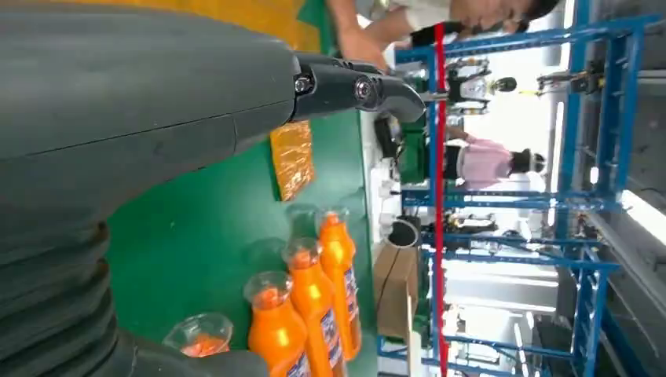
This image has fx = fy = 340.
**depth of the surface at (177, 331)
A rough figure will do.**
0.31m

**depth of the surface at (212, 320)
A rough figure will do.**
0.33m

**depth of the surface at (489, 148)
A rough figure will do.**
2.33m

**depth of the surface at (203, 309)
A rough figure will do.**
0.36m

